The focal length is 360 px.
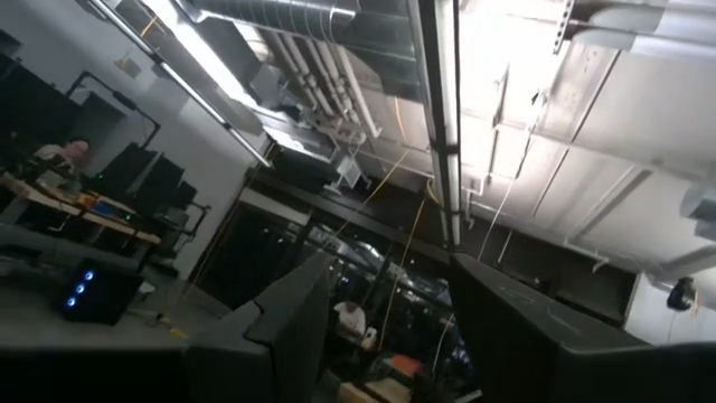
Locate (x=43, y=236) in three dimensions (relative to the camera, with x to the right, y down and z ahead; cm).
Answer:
(-250.5, 25.2, 282.8)

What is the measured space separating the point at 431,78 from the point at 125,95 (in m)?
3.225

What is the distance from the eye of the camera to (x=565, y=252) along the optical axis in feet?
12.684

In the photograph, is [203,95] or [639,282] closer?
[639,282]

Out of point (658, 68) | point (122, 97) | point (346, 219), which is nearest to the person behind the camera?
point (658, 68)

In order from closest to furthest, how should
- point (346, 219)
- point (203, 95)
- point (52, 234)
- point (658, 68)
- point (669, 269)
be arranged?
1. point (658, 68)
2. point (52, 234)
3. point (669, 269)
4. point (203, 95)
5. point (346, 219)

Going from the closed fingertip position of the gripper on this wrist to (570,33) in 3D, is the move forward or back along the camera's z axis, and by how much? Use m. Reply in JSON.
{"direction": "forward", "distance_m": 1.584}

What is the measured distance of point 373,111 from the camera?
3.501 metres

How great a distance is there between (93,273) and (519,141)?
3.518 meters

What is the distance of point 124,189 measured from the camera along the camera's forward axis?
3.636m

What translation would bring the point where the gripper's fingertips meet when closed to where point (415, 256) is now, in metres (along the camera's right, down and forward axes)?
(0.642, 0.595, 4.172)

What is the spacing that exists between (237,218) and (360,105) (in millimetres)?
2616

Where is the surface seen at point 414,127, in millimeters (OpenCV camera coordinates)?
(507, -728, 3397)

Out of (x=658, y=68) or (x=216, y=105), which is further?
(x=216, y=105)

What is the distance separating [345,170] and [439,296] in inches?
73.51

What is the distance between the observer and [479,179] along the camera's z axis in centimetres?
346.2

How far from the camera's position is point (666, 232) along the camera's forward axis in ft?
9.461

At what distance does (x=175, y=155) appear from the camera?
4.092 metres

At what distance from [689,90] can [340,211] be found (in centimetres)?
360.3

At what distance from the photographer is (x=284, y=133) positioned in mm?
4535

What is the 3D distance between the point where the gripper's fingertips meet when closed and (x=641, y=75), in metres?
2.431

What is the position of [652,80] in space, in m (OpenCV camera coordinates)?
(1.545, -0.659, 1.891)

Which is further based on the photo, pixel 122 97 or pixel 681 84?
pixel 122 97

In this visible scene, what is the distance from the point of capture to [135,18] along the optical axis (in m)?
3.254

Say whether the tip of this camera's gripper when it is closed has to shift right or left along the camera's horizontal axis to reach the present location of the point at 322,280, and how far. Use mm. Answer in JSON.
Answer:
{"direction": "left", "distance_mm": 19}

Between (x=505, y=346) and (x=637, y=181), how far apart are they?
10.380 feet

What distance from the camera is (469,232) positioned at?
4262mm
